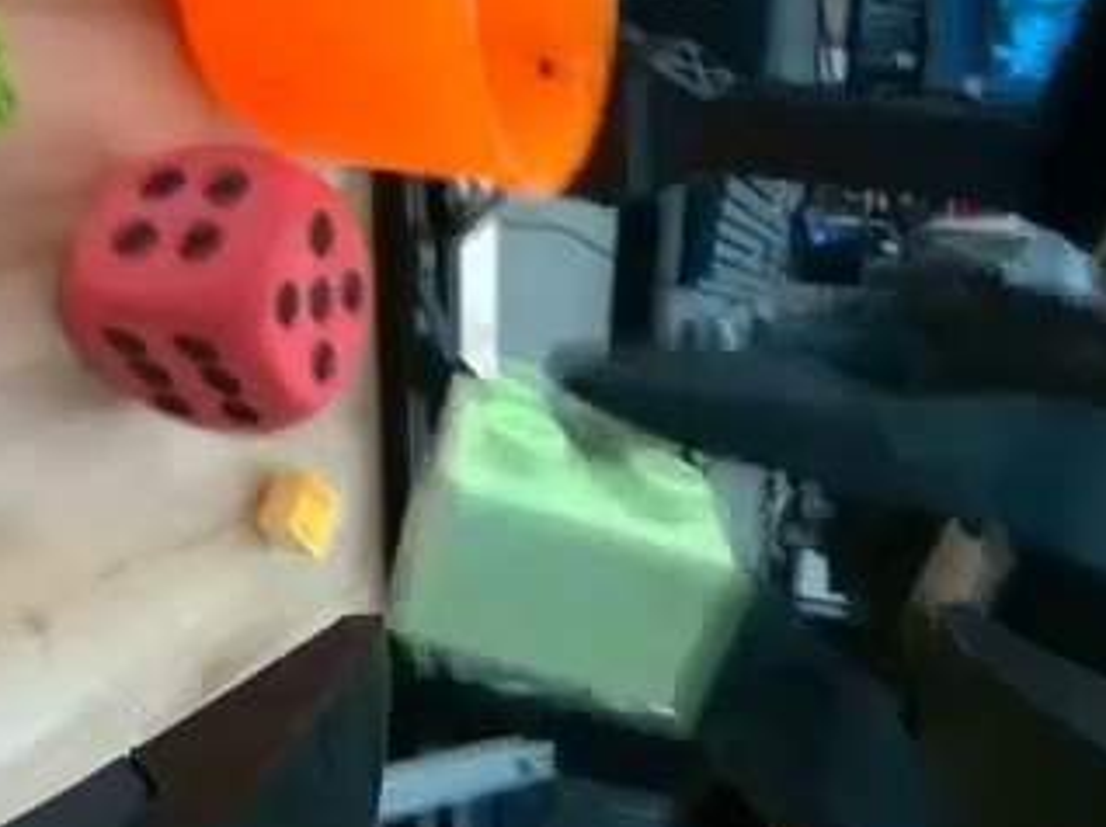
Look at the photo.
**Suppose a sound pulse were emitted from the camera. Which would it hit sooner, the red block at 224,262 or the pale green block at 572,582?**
the pale green block

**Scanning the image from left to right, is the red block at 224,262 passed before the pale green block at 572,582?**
yes

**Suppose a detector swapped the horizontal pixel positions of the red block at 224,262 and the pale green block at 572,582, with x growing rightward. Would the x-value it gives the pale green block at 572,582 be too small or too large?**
too small

